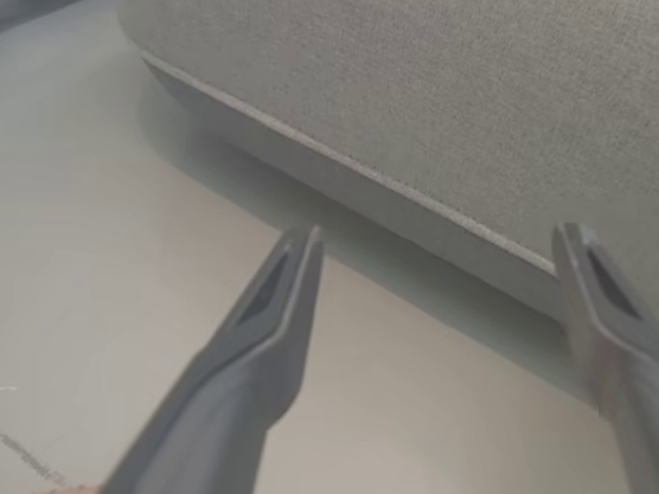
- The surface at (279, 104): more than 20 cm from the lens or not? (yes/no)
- yes
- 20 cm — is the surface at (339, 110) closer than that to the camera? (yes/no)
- no
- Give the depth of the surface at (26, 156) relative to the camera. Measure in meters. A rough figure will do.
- About 0.53 m from the camera.
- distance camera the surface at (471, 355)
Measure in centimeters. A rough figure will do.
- 43 cm or so.
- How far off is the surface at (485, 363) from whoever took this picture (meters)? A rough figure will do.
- It's 0.42 m away.
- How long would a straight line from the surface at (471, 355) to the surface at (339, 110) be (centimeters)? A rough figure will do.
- About 20 cm.
